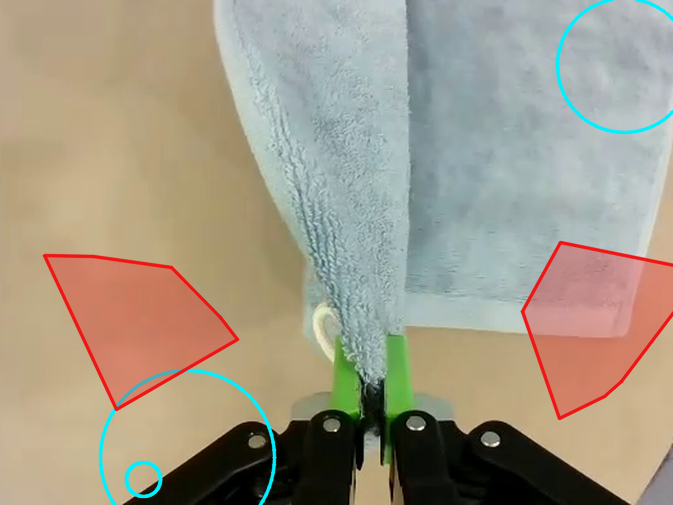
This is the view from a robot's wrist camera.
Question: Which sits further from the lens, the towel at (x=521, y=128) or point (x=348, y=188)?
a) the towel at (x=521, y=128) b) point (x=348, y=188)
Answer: a

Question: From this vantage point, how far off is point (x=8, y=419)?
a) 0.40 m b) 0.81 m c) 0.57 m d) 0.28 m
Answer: d

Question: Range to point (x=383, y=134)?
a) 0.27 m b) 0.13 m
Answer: b

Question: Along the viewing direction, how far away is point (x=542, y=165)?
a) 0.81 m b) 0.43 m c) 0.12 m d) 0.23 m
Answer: d

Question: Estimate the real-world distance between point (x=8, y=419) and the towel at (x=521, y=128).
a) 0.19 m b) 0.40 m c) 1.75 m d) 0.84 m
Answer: b

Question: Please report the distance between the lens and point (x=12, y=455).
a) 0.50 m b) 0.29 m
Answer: b

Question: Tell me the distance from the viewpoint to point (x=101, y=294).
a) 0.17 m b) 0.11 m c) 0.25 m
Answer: c

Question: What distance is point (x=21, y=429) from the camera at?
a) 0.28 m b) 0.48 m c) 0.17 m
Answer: a

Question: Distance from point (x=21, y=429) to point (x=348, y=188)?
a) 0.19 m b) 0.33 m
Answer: b

